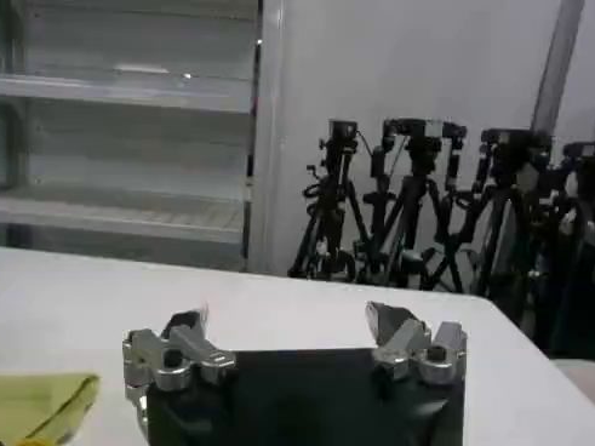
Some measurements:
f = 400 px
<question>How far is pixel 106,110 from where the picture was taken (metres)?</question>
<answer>approximately 1.423 m</answer>
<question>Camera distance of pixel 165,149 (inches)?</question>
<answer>approximately 57.2 in</answer>
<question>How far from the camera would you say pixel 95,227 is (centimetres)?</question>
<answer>approximately 113.6 cm</answer>
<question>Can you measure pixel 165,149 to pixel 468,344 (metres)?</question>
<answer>approximately 1.242 m</answer>
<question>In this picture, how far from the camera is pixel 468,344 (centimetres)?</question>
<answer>approximately 52.1 cm</answer>
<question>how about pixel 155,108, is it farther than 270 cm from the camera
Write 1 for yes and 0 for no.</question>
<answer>0</answer>
